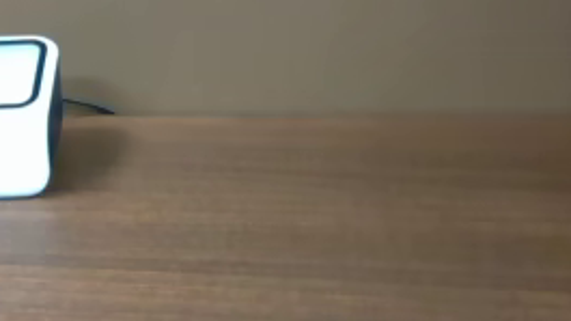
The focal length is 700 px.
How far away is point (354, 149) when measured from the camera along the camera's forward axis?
1.918 ft

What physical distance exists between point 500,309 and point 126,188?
26.6cm

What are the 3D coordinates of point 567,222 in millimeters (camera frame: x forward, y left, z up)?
(500, -184, -41)

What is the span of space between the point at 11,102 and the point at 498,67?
0.412 metres

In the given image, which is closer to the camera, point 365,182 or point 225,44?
point 365,182

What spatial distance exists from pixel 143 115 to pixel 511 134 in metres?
0.320

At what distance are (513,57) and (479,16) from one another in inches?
1.97

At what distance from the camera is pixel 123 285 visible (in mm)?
416

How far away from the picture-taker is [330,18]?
607mm

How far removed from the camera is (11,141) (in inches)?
18.79

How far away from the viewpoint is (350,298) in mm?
418

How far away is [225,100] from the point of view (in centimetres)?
63.8

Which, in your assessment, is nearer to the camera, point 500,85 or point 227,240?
point 227,240

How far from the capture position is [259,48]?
616 mm

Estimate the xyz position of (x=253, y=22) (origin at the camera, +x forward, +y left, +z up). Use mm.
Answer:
(605, 29, 120)

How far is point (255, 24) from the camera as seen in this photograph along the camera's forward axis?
606 mm

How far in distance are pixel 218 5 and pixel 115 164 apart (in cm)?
16.5

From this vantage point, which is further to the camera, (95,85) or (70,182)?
(95,85)

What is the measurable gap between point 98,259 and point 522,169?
32.9 cm

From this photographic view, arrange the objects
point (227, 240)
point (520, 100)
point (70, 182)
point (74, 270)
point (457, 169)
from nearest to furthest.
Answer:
1. point (74, 270)
2. point (227, 240)
3. point (70, 182)
4. point (457, 169)
5. point (520, 100)

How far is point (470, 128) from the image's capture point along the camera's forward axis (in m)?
0.628

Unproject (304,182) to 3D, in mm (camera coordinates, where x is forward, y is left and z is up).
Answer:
(538, -12, -16)

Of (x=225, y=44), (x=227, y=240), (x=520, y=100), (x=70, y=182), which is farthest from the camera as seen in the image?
(x=520, y=100)
